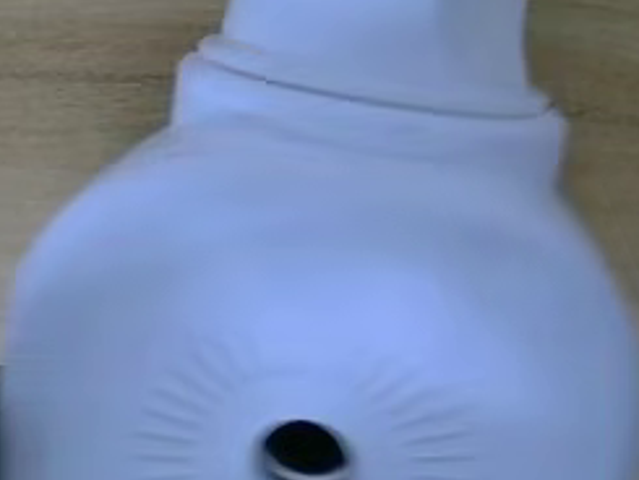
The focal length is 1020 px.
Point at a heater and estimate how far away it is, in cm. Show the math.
Location: (319, 450)
Edge pixels: (71, 203), (610, 280)
Apparent size = √((610 − 71)² + (280 − 203)²) = 544 px
True size ≈ 4.6 cm
Distance = focal length × true size / apparent size = 1020 × 4.6 / 544 = 8.6 cm
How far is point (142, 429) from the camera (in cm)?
8.7
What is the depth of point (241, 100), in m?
0.09
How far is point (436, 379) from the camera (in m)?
0.08
